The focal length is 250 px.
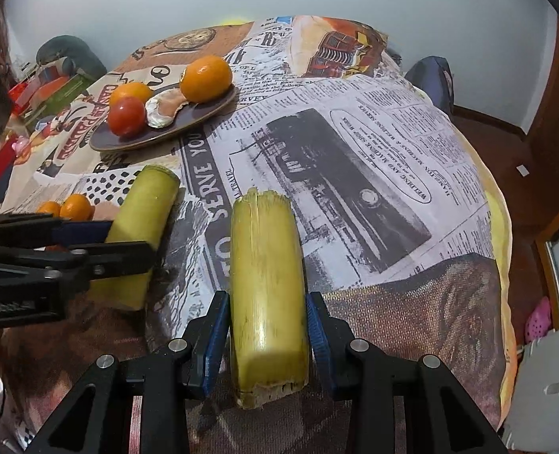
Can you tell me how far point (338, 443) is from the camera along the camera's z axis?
0.279 feet

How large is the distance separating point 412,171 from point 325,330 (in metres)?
0.154

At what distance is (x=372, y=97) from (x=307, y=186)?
0.161m

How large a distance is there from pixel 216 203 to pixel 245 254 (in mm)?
75

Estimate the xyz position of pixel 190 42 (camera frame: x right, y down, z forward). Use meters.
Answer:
(-0.208, -0.457, 0.447)

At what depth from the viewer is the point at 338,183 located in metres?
0.175

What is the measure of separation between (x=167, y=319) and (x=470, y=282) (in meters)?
0.198

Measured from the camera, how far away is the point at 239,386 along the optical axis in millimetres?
87

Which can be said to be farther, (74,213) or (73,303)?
(74,213)

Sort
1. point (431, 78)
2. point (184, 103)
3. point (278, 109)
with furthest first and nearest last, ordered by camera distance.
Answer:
point (431, 78)
point (184, 103)
point (278, 109)

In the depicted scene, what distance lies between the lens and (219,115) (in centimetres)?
25.1

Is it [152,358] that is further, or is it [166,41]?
[166,41]

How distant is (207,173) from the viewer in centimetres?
19.7

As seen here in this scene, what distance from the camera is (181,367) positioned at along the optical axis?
0.215ft

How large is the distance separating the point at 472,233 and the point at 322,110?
180 millimetres

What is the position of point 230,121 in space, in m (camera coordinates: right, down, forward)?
(-0.051, -0.113, 0.242)

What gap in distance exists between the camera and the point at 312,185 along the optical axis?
6.94 inches

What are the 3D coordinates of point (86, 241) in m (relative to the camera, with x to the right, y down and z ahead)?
(-0.134, 0.008, 0.133)

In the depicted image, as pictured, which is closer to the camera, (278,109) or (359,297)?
(359,297)

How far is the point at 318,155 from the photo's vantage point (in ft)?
0.636

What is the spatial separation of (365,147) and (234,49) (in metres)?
0.364

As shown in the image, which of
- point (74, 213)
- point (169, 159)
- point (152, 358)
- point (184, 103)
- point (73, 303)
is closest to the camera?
point (152, 358)

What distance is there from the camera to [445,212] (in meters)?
0.152
